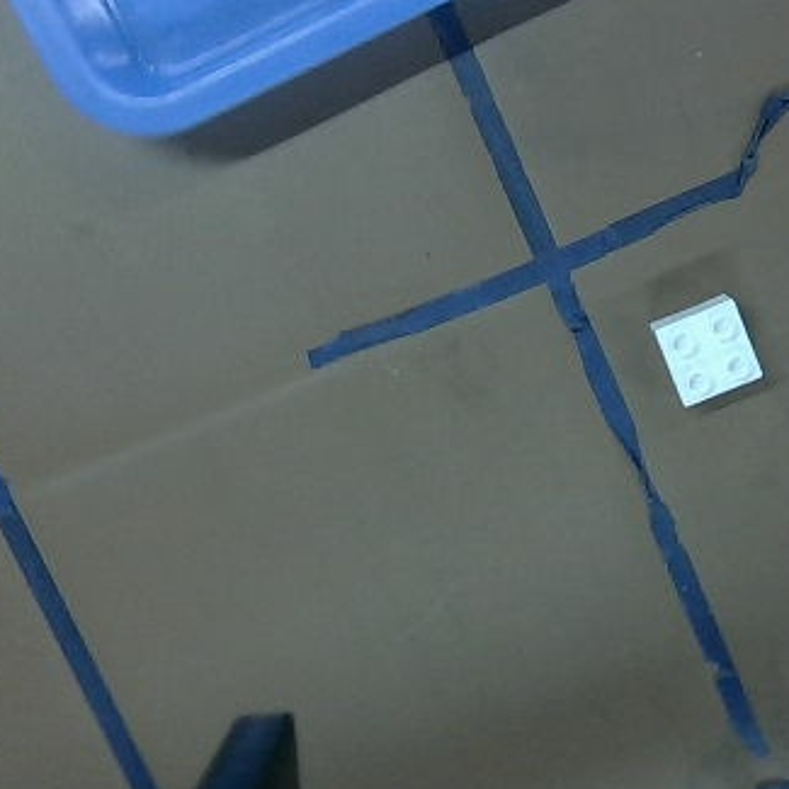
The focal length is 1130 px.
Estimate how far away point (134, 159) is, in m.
0.43
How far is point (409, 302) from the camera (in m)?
0.44
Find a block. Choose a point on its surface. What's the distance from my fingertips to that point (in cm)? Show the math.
Where the fingertips would meet: pixel (634, 736), depth: about 16.0 cm
Block: pixel (710, 355), depth: about 42.4 cm
Forward = object depth - fingertip depth = 42.4 - 16.0 = 26.4 cm
Right of the fingertips: about 4.8 cm
Down from the fingertips: about -4.8 cm
Total distance = sqrt(forward^2 + right^2 + down^2) = sqrt(26.4^2 + 4.8^2 + (-4.8)^2) = 27.3 cm
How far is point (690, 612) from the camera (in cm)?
45.3
